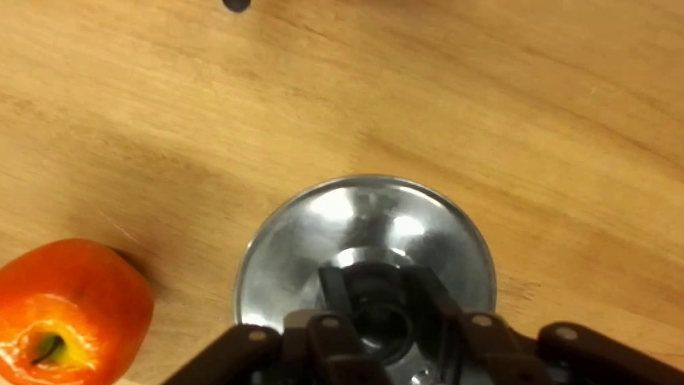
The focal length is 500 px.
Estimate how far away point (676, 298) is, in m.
0.29
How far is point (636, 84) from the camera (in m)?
0.25
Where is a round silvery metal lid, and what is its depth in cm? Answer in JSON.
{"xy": [368, 217], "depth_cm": 17.8}
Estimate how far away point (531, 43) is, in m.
0.25
